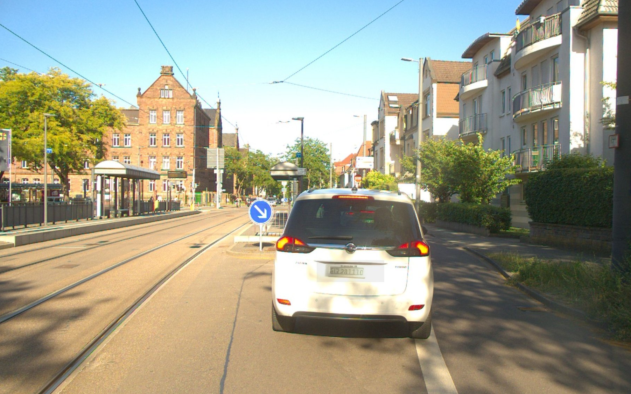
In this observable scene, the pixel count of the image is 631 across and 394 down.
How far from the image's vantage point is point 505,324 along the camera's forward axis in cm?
722

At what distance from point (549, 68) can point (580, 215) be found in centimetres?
1311

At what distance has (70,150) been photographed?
51.7m

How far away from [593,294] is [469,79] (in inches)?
1389

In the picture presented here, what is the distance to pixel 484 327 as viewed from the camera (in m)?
6.93

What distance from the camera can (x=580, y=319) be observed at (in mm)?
7652

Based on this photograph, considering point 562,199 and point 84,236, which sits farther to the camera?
point 84,236

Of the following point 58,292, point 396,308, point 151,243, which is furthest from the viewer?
point 151,243

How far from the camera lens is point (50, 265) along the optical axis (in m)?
12.9

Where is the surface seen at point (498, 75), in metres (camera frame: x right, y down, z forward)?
(11.12, -7.07, 34.15)

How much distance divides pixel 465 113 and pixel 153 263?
30699mm

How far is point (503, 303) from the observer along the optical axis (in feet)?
28.8

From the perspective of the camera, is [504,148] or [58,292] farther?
[504,148]

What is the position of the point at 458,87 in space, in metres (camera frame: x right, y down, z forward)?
(10.42, -7.58, 40.94)

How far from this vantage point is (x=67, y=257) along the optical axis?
1469 cm

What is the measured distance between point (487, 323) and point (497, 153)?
2252cm

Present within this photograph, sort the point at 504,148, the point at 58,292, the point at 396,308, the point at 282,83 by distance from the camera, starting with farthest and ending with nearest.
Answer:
the point at 504,148 → the point at 282,83 → the point at 58,292 → the point at 396,308

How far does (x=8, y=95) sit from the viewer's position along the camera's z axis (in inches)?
2033

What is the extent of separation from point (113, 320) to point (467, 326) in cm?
446

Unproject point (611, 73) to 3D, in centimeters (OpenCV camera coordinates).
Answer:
(1245, -494, 2346)

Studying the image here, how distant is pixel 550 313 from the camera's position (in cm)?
806

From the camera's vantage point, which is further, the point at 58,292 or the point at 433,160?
the point at 433,160

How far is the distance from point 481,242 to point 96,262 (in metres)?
13.1
